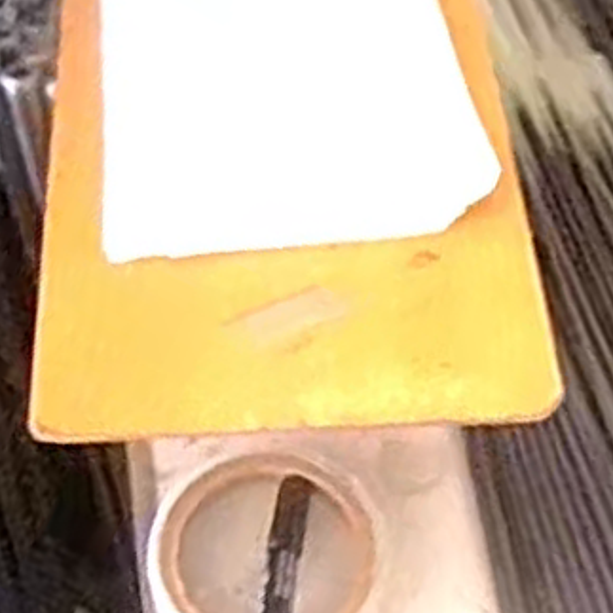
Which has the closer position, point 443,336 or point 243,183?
point 443,336

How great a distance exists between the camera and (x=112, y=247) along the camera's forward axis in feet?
1.618

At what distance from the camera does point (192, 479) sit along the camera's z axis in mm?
544

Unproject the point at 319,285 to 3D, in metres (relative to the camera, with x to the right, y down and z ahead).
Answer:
(0.005, -0.008, 0.489)

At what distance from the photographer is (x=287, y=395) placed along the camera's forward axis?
456 millimetres

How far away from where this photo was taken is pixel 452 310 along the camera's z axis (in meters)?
0.475

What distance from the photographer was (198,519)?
1.760 feet

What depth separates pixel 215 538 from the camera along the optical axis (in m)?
0.533

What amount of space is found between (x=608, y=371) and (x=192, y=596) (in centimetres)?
20.4

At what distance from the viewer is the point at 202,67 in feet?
1.814

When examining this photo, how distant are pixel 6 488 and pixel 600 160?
421mm

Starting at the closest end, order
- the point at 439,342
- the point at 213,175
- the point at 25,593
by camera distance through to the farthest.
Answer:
the point at 439,342 < the point at 213,175 < the point at 25,593

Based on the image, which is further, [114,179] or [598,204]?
[598,204]

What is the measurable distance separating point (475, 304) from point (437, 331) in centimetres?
1.9

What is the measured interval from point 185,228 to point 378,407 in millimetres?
113

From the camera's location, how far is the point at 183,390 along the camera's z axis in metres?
0.453

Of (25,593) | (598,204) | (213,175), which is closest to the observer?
(213,175)

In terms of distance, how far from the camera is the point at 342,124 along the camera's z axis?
0.537 meters

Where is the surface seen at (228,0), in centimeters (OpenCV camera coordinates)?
(-3.6, -14.2, 57.8)

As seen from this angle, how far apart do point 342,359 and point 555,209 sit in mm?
179

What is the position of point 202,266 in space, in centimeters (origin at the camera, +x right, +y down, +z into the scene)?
(-4.1, -1.6, 49.5)

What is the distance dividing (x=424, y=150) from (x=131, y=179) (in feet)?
0.402
